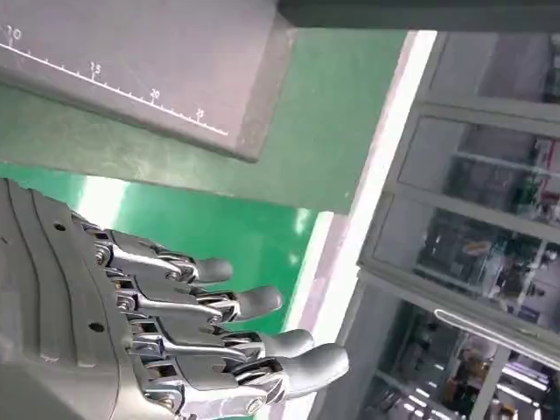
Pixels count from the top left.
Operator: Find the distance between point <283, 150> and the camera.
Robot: Approximately 480 mm.
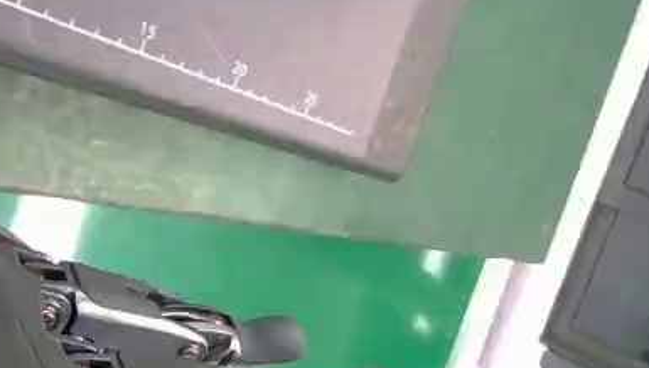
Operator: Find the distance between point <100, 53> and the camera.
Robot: Approximately 266 mm.
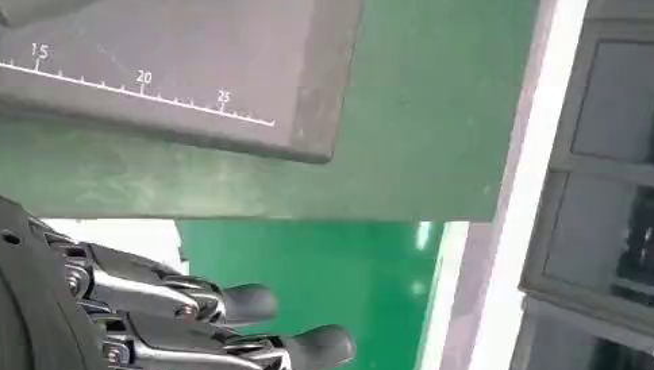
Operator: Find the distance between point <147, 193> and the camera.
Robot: Approximately 324 mm.
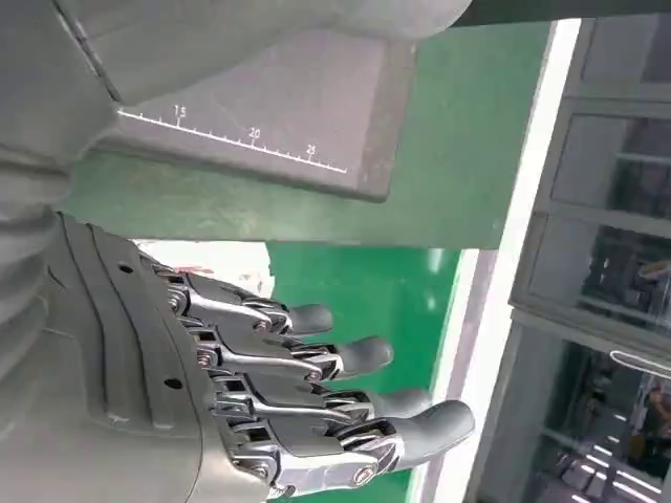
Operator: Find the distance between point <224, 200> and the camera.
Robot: Approximately 317 mm.
